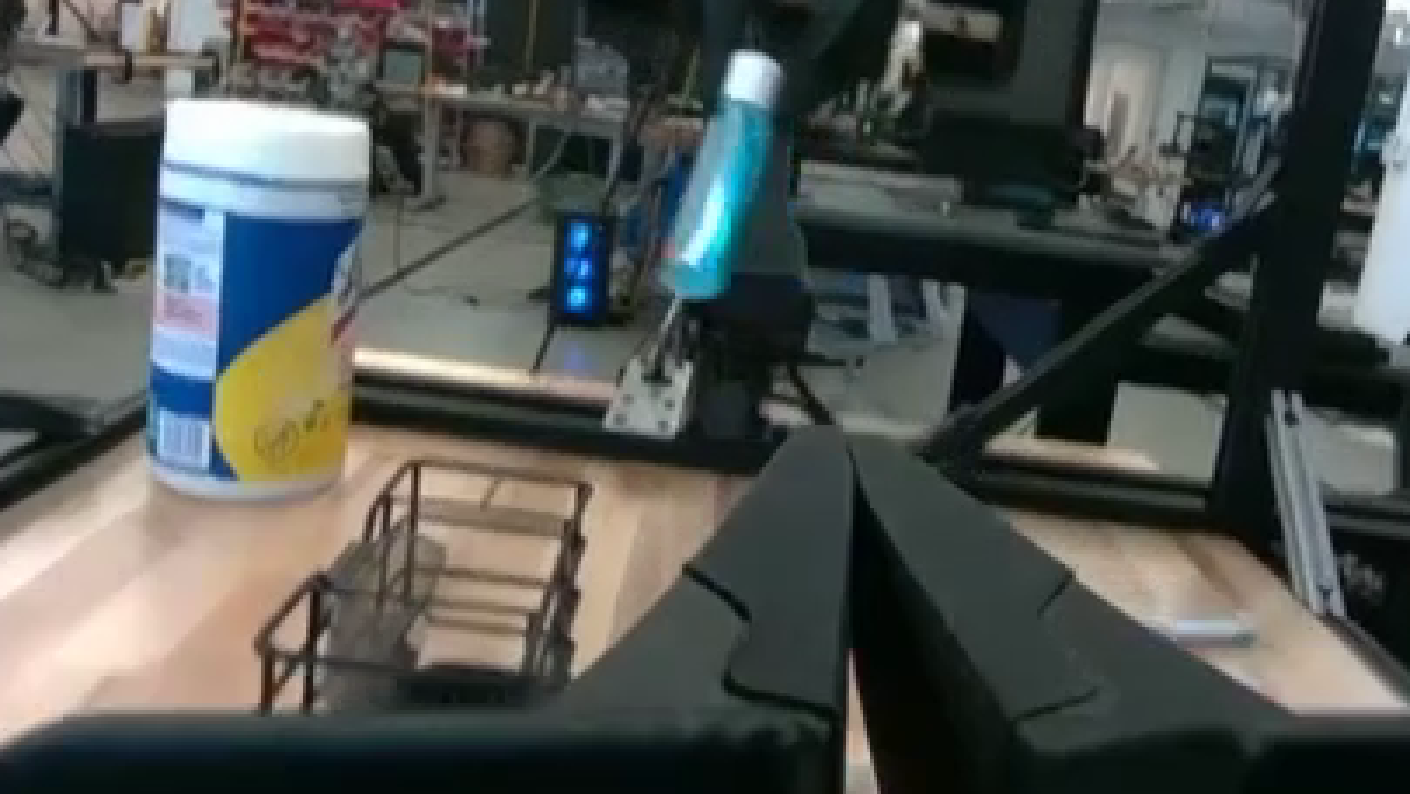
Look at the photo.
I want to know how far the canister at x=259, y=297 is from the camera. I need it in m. Maybe 0.381 m.
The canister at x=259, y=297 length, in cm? It comes to about 13.4 cm.
